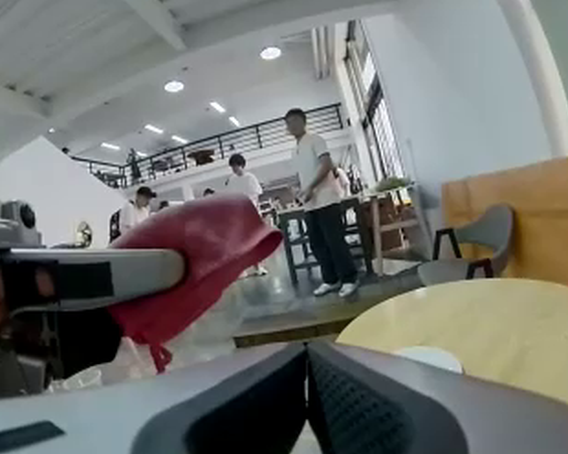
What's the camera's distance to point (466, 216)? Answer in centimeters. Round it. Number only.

172

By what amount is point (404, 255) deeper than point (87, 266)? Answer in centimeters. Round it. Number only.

299

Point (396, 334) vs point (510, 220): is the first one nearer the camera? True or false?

True

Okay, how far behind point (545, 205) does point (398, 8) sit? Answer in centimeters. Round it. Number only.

105

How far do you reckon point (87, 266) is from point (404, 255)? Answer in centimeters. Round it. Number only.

339

